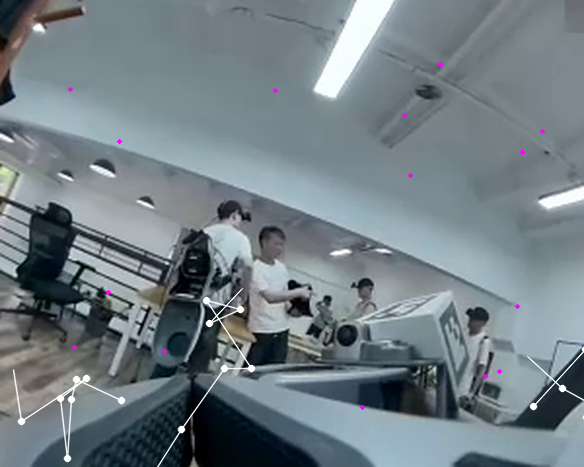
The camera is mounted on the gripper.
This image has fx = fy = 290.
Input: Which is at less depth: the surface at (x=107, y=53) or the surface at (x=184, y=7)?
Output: surface at (x=184, y=7)
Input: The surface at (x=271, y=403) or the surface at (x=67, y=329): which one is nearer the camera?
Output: surface at (x=271, y=403)
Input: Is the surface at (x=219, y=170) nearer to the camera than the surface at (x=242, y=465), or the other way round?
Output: surface at (x=242, y=465)
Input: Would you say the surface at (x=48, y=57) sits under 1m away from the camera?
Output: no
